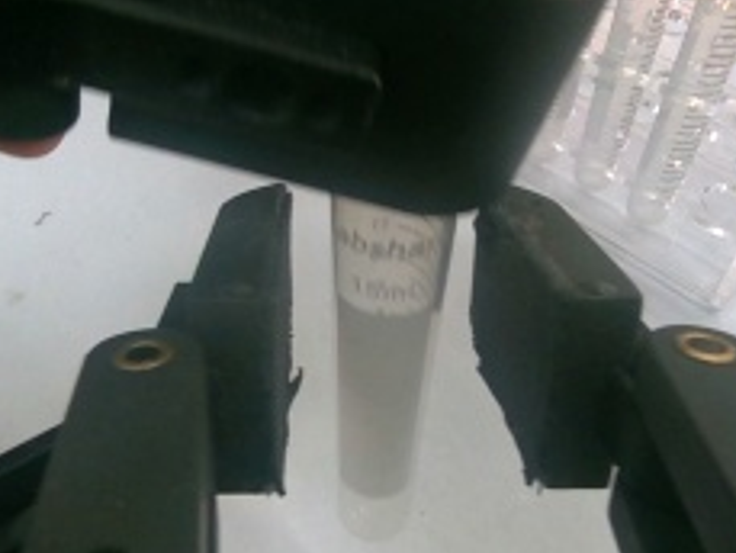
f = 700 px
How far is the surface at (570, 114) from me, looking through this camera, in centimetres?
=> 25.5
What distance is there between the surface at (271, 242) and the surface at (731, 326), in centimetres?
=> 19.7
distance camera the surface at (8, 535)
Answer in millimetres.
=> 74
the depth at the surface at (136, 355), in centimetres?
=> 8.5
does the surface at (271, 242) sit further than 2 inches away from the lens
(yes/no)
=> Yes
